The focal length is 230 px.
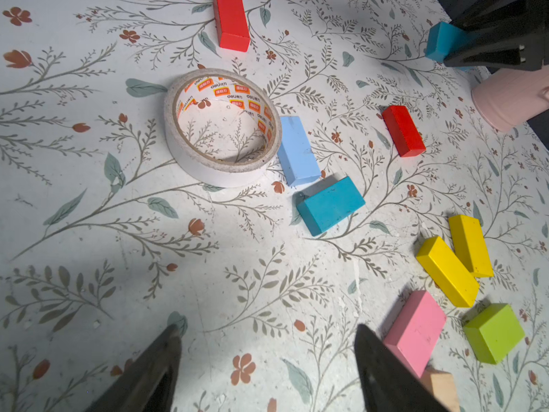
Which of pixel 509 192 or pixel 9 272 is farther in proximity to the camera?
pixel 509 192

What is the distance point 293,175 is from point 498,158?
0.379 meters

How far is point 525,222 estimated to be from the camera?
1.109 feet

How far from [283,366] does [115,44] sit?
0.896 feet

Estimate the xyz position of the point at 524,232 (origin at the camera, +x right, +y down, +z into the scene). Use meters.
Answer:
(0.342, 0.034, 0.329)

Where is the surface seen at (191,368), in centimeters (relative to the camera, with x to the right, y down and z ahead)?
(-5.0, 9.2, 13.8)

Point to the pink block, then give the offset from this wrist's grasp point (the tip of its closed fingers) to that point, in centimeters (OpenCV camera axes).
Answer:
[416,329], offset (11.8, 4.4, 9.6)

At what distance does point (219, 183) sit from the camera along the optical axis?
0.581 ft

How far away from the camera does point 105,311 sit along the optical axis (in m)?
0.131

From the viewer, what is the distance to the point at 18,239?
0.416 ft

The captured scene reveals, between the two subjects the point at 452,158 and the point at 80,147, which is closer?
the point at 80,147

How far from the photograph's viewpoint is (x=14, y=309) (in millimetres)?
117

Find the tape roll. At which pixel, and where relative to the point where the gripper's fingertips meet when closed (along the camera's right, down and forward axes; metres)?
(222, 128), offset (-0.043, -0.114, 0.109)

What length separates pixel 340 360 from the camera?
0.174 m

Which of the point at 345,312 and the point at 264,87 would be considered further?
the point at 264,87

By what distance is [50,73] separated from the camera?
16.4cm

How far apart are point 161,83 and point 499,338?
0.378 metres

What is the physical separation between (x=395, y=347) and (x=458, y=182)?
23.6cm

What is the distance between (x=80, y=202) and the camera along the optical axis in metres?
0.144
